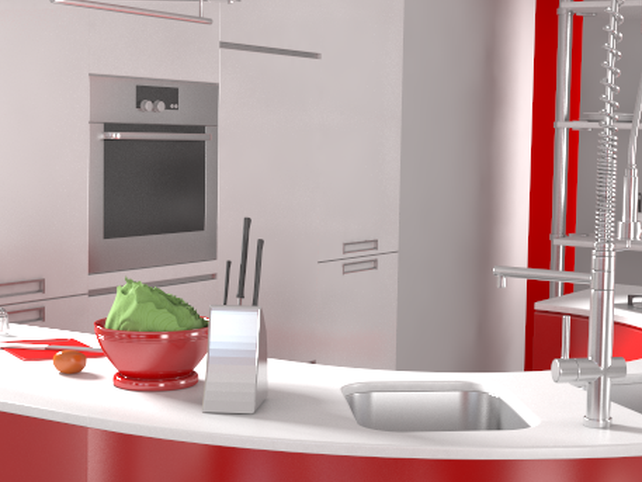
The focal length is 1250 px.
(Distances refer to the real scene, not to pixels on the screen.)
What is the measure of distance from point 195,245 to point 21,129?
0.83 m

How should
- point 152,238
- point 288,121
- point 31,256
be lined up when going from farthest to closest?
point 288,121 → point 152,238 → point 31,256

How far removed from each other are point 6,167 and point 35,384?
1.27m

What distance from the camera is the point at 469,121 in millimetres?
5756

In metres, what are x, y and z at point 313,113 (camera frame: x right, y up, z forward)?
(-0.02, 0.48, 4.72)

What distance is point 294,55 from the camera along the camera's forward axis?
462cm

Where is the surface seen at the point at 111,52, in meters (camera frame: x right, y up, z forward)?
(-0.63, 0.57, 3.84)

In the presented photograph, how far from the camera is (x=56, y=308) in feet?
12.2

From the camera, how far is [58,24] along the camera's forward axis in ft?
12.0

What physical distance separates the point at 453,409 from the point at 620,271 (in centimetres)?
351

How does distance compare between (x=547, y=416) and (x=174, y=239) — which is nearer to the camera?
(x=547, y=416)

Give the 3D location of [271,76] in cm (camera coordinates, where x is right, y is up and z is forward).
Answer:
(-17, 59, 449)

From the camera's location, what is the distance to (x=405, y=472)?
195 cm

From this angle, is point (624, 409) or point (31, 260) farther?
point (31, 260)

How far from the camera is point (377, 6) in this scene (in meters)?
5.04

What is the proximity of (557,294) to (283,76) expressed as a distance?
5.94 feet

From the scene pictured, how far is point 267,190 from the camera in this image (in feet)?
14.8

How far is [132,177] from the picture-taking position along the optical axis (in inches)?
155

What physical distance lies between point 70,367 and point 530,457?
3.21 feet

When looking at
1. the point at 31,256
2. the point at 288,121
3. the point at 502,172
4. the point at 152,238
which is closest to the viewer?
the point at 31,256

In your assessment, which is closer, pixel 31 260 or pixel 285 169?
pixel 31 260

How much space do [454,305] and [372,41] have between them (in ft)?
4.53

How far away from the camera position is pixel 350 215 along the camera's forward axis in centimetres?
497
